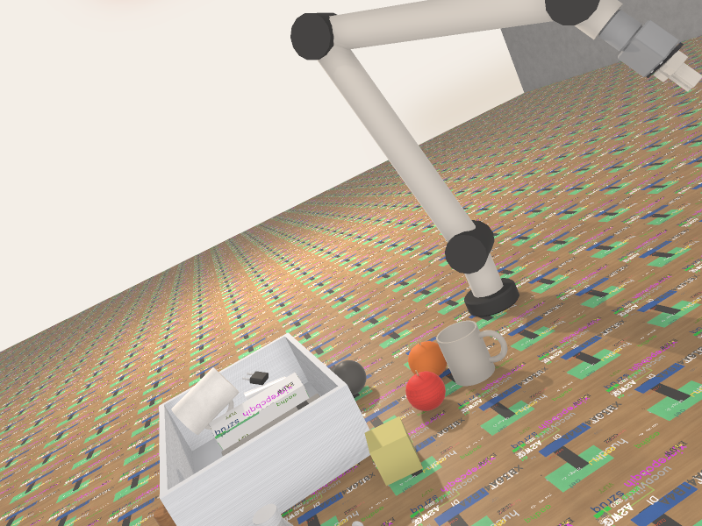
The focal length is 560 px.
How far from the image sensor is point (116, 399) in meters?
1.79

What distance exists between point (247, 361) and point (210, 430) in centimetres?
16.1

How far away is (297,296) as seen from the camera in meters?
2.00

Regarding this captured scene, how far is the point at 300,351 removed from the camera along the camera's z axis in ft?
3.51

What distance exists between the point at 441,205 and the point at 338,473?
54.5 cm

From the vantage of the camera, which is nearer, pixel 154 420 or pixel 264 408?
pixel 264 408

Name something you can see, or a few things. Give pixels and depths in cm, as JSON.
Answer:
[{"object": "ball", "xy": [351, 375], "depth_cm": 104.4}, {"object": "mug", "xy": [205, 401], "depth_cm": 97.3}, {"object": "block", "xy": [392, 451], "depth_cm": 76.3}]

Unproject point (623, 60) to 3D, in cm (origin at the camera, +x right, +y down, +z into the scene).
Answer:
(46.0, -34.2, 94.4)

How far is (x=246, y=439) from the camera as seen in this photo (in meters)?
0.87

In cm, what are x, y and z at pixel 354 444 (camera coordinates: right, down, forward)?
(0.5, 27.7, 85.0)

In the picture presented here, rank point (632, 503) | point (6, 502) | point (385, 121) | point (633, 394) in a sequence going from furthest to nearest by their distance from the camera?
point (6, 502) > point (385, 121) > point (633, 394) > point (632, 503)

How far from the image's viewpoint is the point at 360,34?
3.416 ft

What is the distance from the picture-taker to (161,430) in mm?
999

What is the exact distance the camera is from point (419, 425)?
2.877 ft

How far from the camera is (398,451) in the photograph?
76.4cm

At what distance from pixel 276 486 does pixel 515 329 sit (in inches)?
20.08

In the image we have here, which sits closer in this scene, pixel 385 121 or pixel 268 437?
pixel 268 437

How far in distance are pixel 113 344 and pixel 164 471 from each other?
2086 millimetres
